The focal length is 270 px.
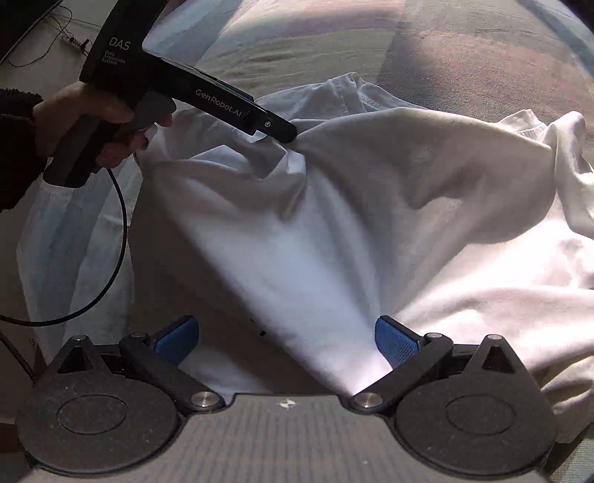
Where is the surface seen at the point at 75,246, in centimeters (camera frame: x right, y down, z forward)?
(-38.2, -1.0, 38.8)

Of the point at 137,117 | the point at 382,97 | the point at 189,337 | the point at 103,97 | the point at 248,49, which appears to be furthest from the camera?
the point at 248,49

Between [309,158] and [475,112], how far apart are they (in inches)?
5.89

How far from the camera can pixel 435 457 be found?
0.034 metres

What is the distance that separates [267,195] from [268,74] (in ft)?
0.681

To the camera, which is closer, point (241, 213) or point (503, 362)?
point (503, 362)

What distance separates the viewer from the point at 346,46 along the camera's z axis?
25.1 centimetres

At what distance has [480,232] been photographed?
0.483ft

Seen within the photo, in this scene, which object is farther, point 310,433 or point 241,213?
point 241,213

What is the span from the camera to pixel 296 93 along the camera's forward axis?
0.840 feet

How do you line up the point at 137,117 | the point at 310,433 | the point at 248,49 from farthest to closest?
the point at 248,49 > the point at 137,117 > the point at 310,433

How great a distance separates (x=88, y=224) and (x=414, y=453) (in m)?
0.508

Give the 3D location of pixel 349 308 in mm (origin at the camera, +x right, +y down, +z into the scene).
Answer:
(39, 36, 172)

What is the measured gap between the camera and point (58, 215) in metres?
0.502

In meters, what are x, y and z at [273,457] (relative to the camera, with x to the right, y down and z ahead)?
(-0.002, 0.037, 0.039)

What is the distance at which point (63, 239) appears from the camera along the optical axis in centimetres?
43.4

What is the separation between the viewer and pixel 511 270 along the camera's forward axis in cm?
12.9

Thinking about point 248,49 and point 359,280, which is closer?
point 359,280

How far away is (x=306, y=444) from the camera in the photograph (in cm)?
4.3

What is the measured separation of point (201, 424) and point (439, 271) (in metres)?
0.157

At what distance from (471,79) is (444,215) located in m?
0.152

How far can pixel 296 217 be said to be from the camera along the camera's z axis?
0.627 ft

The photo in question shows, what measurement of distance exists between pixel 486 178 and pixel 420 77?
126 millimetres
